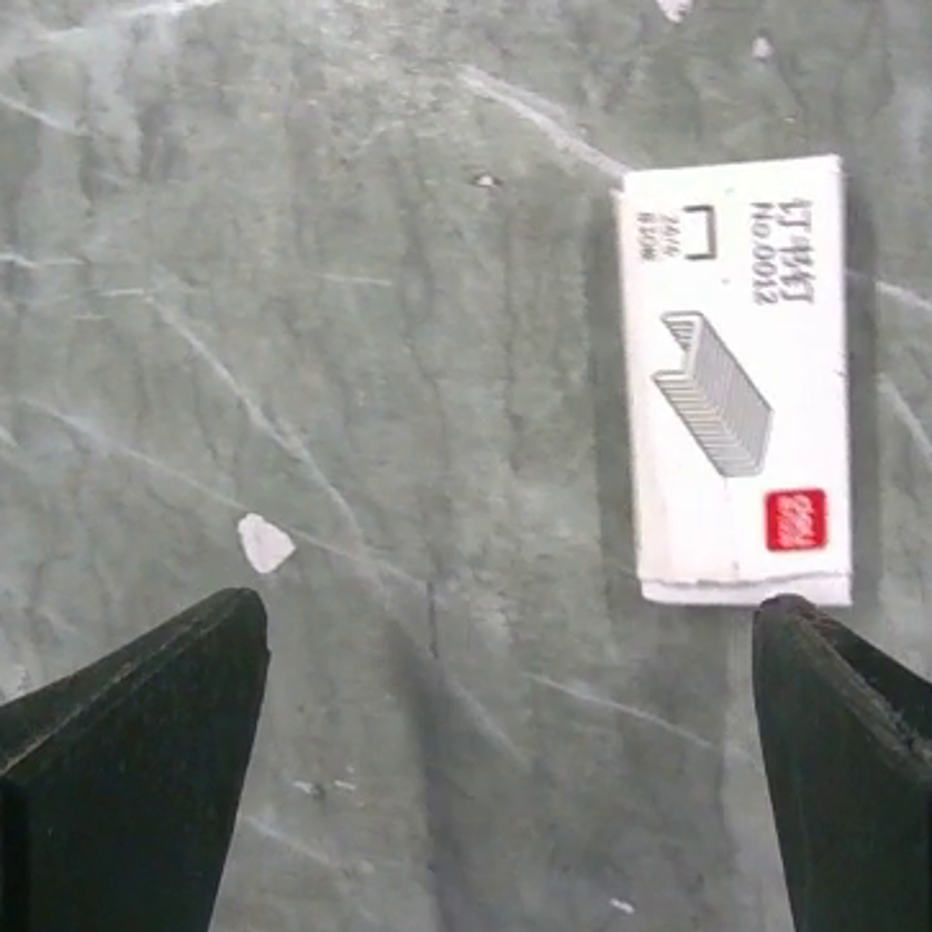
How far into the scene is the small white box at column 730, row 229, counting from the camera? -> ~14.5 cm.
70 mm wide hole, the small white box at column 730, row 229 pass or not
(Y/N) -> Y.
